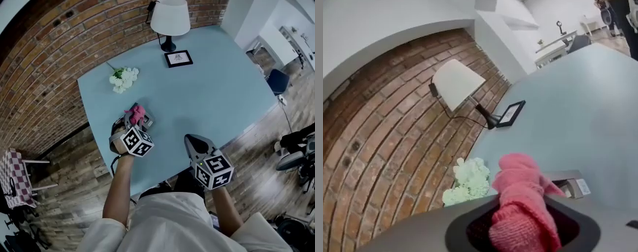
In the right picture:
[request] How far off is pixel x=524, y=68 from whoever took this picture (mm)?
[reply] 853 millimetres
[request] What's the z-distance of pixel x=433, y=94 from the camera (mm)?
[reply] 493 millimetres
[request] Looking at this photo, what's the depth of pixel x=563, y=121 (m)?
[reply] 0.230 metres
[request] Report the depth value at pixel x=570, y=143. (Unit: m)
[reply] 0.175 metres
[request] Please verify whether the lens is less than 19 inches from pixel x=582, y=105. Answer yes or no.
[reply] yes
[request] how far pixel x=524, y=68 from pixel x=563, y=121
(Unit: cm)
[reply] 80.7 centimetres
